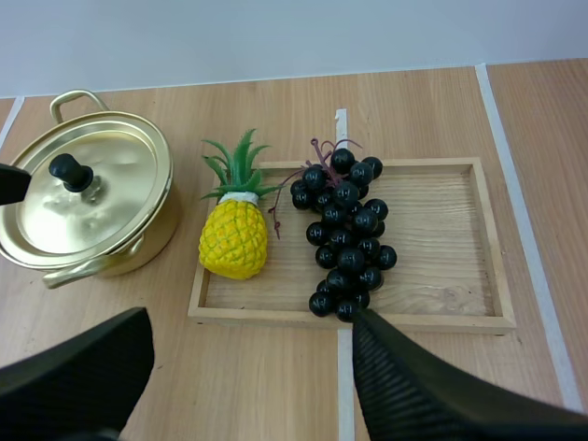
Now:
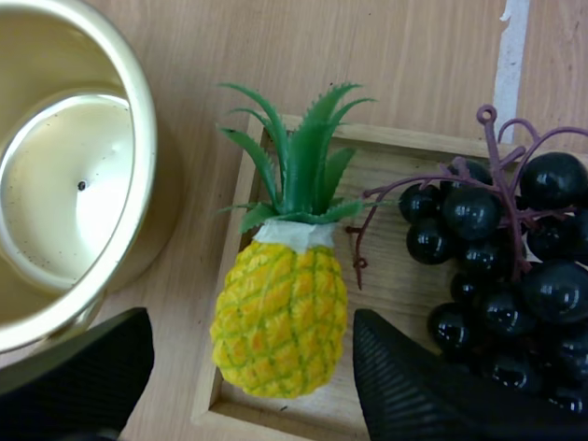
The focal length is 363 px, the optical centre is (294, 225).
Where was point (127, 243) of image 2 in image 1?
[160, 205]
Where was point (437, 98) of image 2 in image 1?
[310, 152]
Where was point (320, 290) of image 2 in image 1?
[250, 215]
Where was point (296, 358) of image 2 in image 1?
[240, 240]
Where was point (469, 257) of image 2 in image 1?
[319, 201]
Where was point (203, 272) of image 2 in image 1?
[193, 250]
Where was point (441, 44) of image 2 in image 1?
[309, 130]
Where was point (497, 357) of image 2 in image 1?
[332, 232]
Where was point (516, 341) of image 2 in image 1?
[341, 225]
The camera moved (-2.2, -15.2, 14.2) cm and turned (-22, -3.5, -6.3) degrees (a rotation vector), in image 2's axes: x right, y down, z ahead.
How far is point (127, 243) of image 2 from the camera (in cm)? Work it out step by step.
Match in image 1: (160, 205)
Lens distortion: small
With the camera's turn undone = (160, 205) rotated by (22, 3.5, 6.3) degrees = (183, 41)
Shift in y = 41 - 243 = -202 px
Pixels from centre = 41 - 225 = -184 px
Depth = (focal length * move down - pixels from centre * move ahead) / shift = (363 * (-15.2) - (-184) * 14.2) / (-202) = (-5517.6 - (-2612.8)) / (-202) = -2904.8 / (-202) = 14.4 cm
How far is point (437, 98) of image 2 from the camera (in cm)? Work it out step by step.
Match in image 1: (310, 152)
Lens distortion: small
With the camera's turn undone = (310, 152) rotated by (22, 3.5, 6.3) degrees = (355, -11)
Shift in y = -11 - 98 = -109 px
Pixels from centre = -11 - 225 = -236 px
Depth = (focal length * move down - pixels from centre * move ahead) / shift = (363 * (-15.2) - (-236) * 14.2) / (-109) = (-5517.6 - (-3351.2)) / (-109) = -2166.4 / (-109) = 19.9 cm
